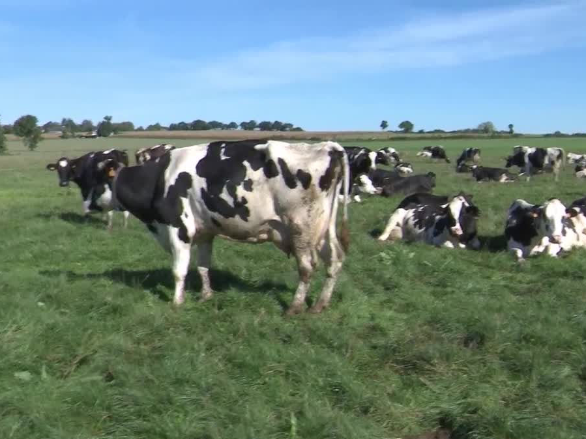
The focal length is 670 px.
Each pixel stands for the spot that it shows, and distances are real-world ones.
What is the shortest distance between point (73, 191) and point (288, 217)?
18854 mm

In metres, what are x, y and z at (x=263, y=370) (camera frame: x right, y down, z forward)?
(-0.26, 1.33, 5.86)

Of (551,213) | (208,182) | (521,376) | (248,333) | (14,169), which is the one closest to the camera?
(521,376)

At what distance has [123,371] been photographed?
574cm

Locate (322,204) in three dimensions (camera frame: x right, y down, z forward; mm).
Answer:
(359, -183, 7953)

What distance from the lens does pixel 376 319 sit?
294 inches

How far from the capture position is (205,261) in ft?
28.8

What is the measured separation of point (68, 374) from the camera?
5903 mm

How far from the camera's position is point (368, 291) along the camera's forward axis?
877cm

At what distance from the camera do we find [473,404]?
5119mm

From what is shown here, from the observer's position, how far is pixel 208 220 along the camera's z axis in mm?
8447

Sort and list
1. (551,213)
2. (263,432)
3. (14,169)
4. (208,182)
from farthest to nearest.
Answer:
1. (14,169)
2. (551,213)
3. (208,182)
4. (263,432)

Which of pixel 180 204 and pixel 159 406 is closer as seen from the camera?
pixel 159 406

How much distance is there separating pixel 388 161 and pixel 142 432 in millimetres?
34817

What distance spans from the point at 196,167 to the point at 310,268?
6.47ft

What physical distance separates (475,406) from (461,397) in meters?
0.23

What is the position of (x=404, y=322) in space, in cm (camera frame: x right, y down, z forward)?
(124, 114, 735)

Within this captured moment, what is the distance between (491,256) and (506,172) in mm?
20419

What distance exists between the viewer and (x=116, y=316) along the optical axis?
7.54 metres

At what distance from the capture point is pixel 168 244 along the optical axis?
352 inches

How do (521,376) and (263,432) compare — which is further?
(521,376)

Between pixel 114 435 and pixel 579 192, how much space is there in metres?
19.2

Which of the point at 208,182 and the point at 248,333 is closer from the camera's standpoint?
the point at 248,333
